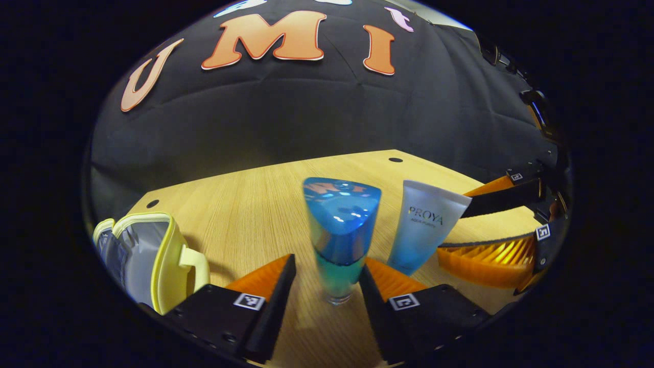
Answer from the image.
Input: Determine whether point (248, 147) is positioned at a distance of less than 900mm from the camera.
Output: Yes
Input: distance camera point (384, 205)
Use mm. Answer in a sentence.
Output: Point (384, 205) sits about 315mm away.
Input: Are the camera and point (282, 137) separated by more than 300mm?
Output: Yes
Input: How much is the distance from point (437, 283) to point (389, 208)? Use mm. Answer in a sentence.
Output: The distance is about 190mm.
Input: Guess how far point (437, 283) is from the lens. Use mm. Tell me briefly.
Output: Around 140mm.
Input: Between point (389, 208) and point (312, 259), what's closest to the camera? Tell me briefly.
Output: Point (312, 259).
Input: camera to point (219, 203) distance pls
Use mm. Answer in a sentence.
Output: I'd say 333mm.
